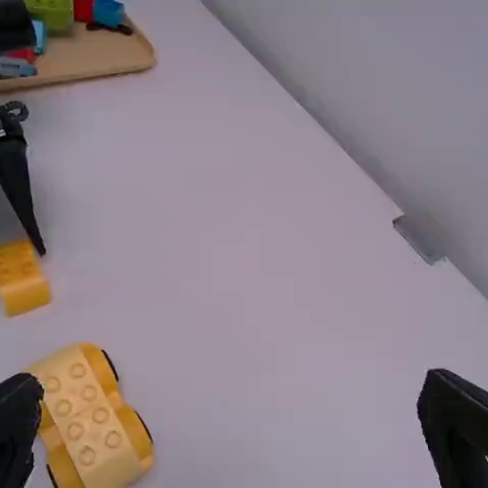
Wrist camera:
**Question:** Would the yellow toy car mostly fit inside a crop of the image's right half?
A: yes B: no
**Answer:** B

**Question:** Suppose the photo fades out column by column, beginning on the left. Is the paler yellow block @ (21, 285) gone before the middle of the picture?
A: yes B: no
**Answer:** A

**Question:** Which way should the camera pan to push the yellow toy car further from the centre of the view, right or left?
A: right B: left
**Answer:** A

**Question:** Which of the yellow toy car or the paler yellow block @ (21, 285) has the larger y coordinate if y increases upward in the image?
A: the yellow toy car B: the paler yellow block
**Answer:** B

**Question:** Drag the paler yellow block @ (21, 285) horizontally toward the nearest side edge of the frame. Which of its sides is at the back, left or right?
A: left B: right
**Answer:** B

